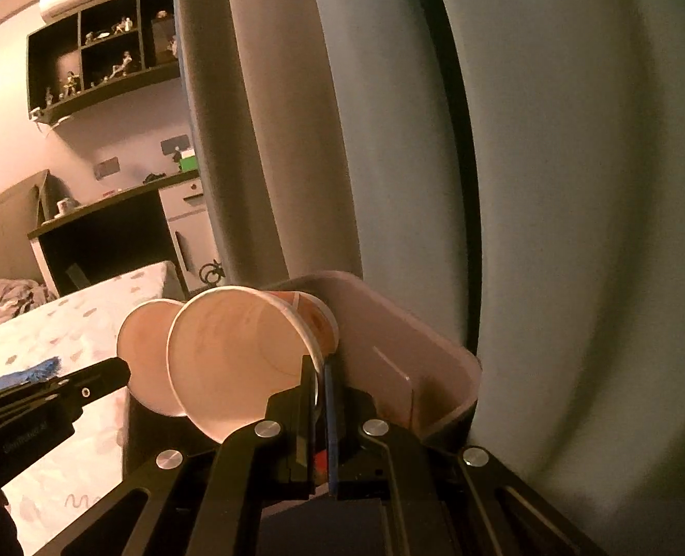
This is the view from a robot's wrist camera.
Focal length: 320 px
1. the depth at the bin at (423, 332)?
roughly 0.236 m
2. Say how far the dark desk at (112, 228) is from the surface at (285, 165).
roughly 1.496 m
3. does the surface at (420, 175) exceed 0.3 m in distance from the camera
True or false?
false
